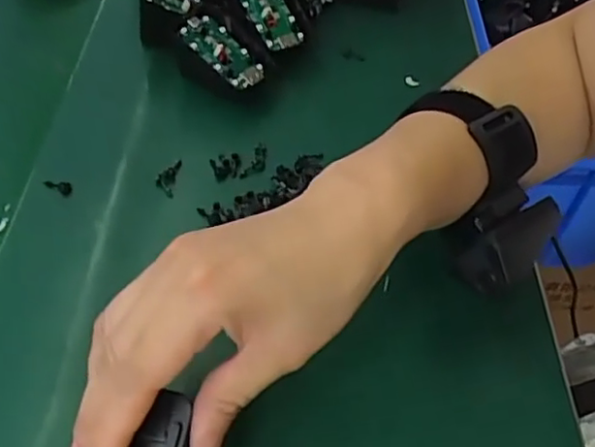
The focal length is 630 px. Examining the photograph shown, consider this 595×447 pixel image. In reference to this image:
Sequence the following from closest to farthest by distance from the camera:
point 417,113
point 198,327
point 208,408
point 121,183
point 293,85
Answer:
1. point 198,327
2. point 208,408
3. point 417,113
4. point 121,183
5. point 293,85

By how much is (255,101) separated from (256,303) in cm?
24.1

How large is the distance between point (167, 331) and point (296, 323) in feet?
0.156

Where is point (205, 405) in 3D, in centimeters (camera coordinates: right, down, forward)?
(-3.6, 7.1, 24.6)

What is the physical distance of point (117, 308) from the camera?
0.249 metres

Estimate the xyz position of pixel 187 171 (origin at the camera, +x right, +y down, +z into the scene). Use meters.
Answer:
(-0.068, -0.032, 0.390)

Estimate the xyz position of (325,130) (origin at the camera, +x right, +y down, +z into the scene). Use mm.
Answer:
(20, -68, 467)

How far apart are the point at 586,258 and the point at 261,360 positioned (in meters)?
0.428

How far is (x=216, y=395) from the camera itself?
24.5 cm

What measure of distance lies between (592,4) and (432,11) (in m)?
0.236

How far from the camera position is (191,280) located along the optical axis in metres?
0.218

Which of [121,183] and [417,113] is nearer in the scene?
[417,113]

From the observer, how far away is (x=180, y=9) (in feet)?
1.476

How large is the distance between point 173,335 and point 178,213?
0.517ft

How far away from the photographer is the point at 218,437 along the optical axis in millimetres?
247

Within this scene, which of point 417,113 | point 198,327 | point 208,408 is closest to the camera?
point 198,327

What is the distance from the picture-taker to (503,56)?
13.37 inches

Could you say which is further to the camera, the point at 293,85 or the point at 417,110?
the point at 293,85

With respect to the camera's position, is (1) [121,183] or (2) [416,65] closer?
(1) [121,183]

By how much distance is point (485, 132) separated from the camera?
29.2 cm

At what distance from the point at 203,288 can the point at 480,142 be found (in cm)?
15.0

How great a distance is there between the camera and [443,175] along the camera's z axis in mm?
276

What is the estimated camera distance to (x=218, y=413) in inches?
9.69
